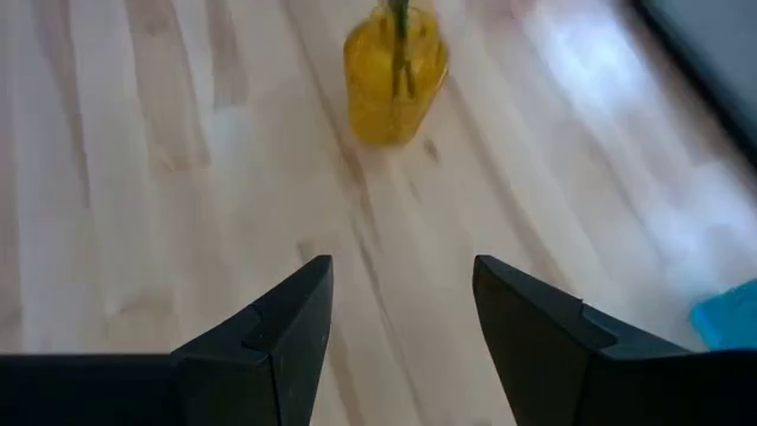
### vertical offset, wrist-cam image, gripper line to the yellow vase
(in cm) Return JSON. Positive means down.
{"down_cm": -3.8}

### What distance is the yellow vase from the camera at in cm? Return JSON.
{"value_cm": 25.2}

